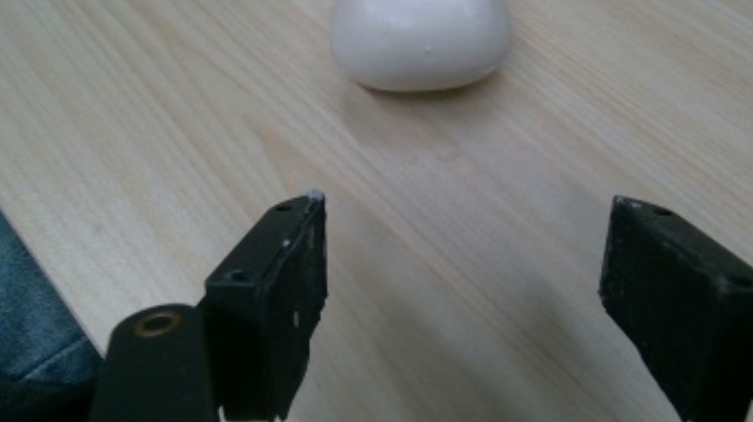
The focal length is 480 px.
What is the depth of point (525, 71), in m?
0.148
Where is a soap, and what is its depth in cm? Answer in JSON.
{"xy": [418, 16], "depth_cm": 12.4}
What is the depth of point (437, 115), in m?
0.143
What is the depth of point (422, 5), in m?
0.124
